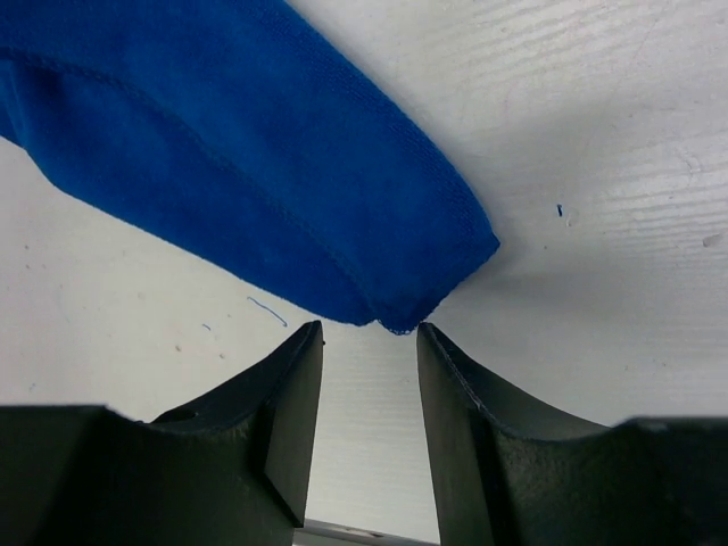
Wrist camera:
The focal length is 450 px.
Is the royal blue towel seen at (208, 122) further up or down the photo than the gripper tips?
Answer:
up
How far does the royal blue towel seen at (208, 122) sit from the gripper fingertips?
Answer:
roughly 102 mm
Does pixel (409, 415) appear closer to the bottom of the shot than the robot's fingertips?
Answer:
yes
